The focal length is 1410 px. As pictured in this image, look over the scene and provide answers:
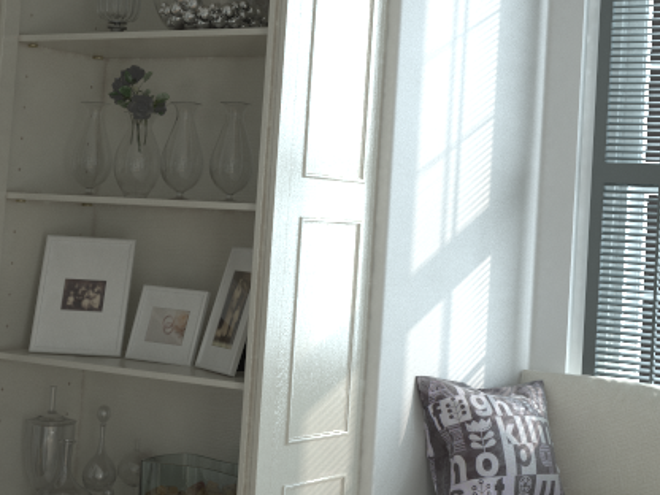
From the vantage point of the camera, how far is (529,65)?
158 inches

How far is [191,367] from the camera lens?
3581 millimetres

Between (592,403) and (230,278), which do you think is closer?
(230,278)

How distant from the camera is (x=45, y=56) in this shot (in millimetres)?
3859

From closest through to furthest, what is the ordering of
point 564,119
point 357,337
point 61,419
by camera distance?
point 357,337 → point 61,419 → point 564,119

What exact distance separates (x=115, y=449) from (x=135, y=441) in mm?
139

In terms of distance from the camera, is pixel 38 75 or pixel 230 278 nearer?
pixel 230 278

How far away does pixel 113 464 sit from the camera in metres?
3.86

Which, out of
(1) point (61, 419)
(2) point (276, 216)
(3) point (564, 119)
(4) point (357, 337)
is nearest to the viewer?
(2) point (276, 216)

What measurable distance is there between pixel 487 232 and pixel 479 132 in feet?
0.92

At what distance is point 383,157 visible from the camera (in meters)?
3.49

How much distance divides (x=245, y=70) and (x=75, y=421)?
40.1 inches

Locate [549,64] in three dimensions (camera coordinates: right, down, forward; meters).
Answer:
(0.65, -0.54, 4.11)

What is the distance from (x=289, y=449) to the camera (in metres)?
3.28

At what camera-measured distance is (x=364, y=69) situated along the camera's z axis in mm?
3429

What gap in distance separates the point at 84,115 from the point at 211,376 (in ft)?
3.23

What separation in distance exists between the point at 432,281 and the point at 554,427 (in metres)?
0.61

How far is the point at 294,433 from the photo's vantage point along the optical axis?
10.8 ft

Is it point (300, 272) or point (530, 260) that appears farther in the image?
point (530, 260)

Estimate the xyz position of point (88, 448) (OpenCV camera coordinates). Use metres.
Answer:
(-0.65, 0.54, 4.03)

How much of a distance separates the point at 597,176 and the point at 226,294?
1.15 m

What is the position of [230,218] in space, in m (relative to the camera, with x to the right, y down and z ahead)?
(-0.26, -0.08, 3.75)

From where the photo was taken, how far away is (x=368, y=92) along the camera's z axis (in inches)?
135
